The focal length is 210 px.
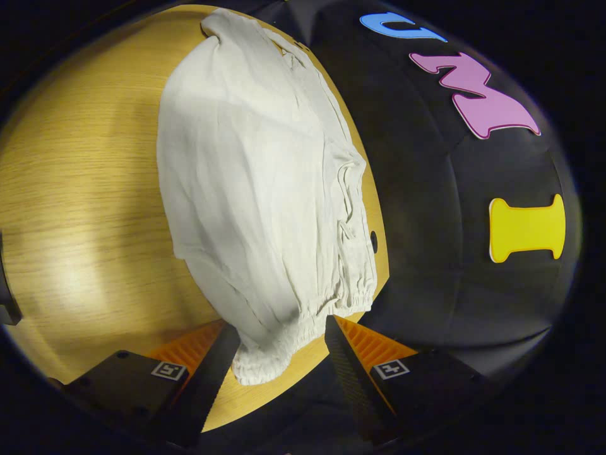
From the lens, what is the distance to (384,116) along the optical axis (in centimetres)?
48.1

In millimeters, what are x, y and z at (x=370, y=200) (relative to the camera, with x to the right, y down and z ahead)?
(173, -77, 493)

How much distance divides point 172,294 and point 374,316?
62.9cm

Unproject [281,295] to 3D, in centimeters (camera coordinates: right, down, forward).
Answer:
(-1.7, 6.3, 15.5)

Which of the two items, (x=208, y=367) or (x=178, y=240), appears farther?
(x=178, y=240)

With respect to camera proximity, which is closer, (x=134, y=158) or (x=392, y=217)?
(x=134, y=158)

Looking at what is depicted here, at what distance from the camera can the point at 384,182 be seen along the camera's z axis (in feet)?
1.836

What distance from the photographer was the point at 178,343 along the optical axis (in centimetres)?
7.7

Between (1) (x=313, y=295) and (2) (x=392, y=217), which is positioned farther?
(2) (x=392, y=217)

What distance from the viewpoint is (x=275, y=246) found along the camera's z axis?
16.5 cm

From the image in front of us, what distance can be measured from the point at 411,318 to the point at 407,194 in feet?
1.343

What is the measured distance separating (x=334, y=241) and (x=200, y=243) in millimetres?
174

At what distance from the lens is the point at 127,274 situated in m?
0.077

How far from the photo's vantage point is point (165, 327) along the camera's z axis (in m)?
0.087

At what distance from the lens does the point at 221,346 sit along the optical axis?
0.089 meters

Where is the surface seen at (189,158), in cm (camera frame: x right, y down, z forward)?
(-7.5, -5.5, 11.4)

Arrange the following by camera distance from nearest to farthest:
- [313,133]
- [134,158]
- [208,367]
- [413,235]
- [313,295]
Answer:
[208,367]
[134,158]
[313,295]
[313,133]
[413,235]

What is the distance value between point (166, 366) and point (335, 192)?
298 mm

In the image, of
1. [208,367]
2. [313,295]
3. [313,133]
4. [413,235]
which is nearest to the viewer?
[208,367]

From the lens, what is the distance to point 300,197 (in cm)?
20.6

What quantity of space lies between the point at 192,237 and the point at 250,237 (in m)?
0.043

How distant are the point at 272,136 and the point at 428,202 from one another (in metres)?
0.460

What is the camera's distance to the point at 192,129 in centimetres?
11.5
